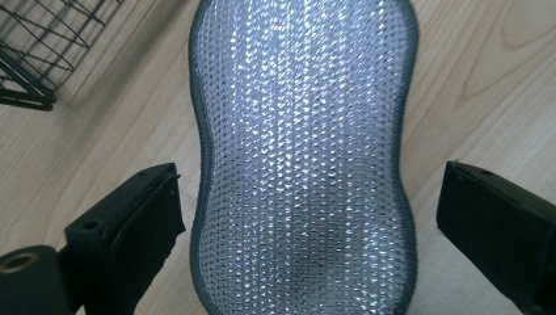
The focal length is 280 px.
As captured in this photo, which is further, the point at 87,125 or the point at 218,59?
the point at 87,125

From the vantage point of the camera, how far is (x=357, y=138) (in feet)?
0.386

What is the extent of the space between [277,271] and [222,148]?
0.058 m

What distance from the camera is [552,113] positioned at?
0.394 feet

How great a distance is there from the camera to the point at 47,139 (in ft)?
0.478

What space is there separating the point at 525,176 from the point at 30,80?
0.236 metres

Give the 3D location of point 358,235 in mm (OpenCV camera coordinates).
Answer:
(34, 33, 119)

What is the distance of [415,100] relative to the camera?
126 mm

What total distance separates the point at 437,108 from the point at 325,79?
0.173 ft

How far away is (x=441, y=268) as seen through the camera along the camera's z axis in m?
0.127

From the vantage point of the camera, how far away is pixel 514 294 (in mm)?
68

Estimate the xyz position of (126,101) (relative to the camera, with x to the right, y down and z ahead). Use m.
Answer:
(-0.075, -0.027, 0.140)

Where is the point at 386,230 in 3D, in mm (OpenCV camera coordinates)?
(46, 31, 119)

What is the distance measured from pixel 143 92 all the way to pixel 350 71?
9.9 cm

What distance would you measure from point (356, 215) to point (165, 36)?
122 mm

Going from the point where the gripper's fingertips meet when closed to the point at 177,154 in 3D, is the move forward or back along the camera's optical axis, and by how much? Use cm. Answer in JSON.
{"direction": "forward", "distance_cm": 2.6}

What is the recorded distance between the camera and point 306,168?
4.66 inches

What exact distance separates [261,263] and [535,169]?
0.410 feet

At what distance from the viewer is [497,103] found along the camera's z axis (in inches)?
4.81

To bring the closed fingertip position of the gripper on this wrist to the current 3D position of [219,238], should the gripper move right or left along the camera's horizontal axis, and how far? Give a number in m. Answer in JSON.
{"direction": "left", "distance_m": 0.036}

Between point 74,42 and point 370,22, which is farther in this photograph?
point 74,42

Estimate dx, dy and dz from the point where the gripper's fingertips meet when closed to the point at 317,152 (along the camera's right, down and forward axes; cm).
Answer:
(0.6, -0.8, 0.6)

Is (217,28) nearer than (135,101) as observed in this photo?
Yes

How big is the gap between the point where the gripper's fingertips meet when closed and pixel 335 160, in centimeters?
1.6

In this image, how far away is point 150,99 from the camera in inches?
5.47
